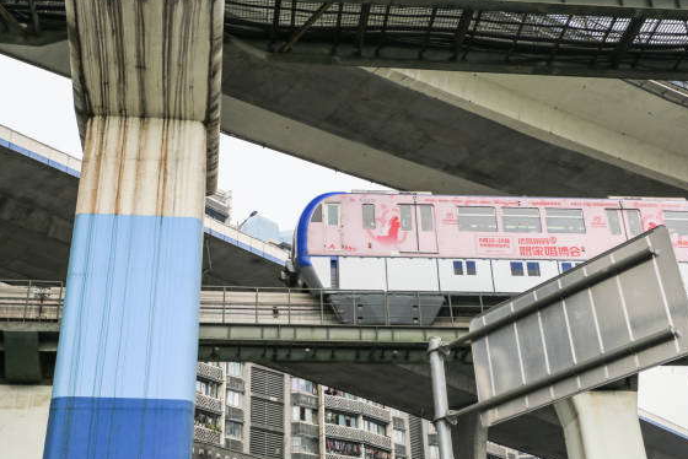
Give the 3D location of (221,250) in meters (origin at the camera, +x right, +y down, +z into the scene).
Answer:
(-7.20, 1.27, 46.88)

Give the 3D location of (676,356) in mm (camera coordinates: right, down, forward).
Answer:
(3424, 1311, 8256)

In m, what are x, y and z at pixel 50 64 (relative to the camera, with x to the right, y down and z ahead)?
(-13.89, -7.83, 37.68)

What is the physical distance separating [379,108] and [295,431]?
117 feet

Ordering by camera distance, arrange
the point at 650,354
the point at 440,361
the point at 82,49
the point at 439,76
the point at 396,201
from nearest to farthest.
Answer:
1. the point at 650,354
2. the point at 440,361
3. the point at 82,49
4. the point at 396,201
5. the point at 439,76

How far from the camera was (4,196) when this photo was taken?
40578 mm

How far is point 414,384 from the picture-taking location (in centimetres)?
4042

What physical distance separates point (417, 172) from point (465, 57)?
2428cm

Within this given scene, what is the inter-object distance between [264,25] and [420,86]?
63.5 ft

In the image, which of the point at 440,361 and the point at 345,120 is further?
the point at 345,120

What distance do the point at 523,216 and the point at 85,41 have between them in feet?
70.7

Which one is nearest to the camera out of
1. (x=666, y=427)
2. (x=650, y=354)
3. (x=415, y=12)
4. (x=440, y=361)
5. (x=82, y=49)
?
(x=650, y=354)

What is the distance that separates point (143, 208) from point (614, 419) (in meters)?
21.8

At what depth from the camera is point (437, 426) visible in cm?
1074

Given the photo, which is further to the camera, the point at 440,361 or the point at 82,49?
the point at 82,49

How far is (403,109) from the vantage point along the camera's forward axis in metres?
38.3

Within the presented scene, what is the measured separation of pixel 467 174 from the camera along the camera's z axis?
141 feet

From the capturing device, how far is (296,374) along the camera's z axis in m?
43.3

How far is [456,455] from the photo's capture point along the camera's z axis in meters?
39.3

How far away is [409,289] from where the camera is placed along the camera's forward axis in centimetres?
2963

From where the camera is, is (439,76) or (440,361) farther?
(439,76)

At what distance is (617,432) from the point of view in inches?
1158

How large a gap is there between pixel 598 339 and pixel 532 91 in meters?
31.2
